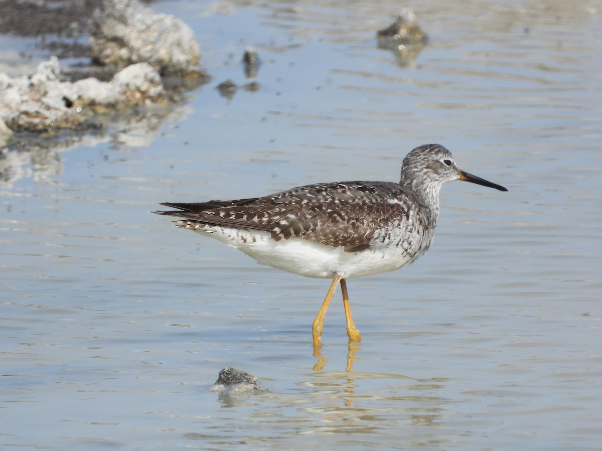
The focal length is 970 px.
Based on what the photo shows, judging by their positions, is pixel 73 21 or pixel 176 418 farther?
pixel 73 21

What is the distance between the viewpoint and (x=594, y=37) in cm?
2086

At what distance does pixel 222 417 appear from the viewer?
21.5 feet

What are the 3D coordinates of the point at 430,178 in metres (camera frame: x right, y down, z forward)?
(1.25, -0.46, 9.43)

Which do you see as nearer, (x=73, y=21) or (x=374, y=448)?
(x=374, y=448)

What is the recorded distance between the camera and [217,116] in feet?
51.6

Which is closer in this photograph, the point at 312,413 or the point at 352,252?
the point at 312,413

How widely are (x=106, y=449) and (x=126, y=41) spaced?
13.2 m

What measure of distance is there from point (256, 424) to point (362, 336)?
7.02ft

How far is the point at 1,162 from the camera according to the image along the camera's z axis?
13297 millimetres

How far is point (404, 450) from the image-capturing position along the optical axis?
6191mm

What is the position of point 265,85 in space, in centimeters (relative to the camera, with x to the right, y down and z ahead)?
(-65, -254, 1767)

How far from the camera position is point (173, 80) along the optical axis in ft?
59.7

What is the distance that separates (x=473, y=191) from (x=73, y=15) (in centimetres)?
1372

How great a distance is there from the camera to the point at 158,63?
59.9 feet

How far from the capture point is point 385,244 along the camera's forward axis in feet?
27.4

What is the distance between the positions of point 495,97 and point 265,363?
996 centimetres

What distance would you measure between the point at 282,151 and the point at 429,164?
178 inches

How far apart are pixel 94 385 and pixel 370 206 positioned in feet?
9.24

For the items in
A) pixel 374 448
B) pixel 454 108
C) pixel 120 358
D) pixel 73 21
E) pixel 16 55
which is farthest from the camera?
pixel 73 21

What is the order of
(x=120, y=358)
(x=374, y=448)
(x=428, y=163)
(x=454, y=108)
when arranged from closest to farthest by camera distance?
(x=374, y=448) < (x=120, y=358) < (x=428, y=163) < (x=454, y=108)

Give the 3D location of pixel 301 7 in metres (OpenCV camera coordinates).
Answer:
(0.02, -5.63, 25.14)

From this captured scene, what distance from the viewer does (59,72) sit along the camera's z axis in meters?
16.5
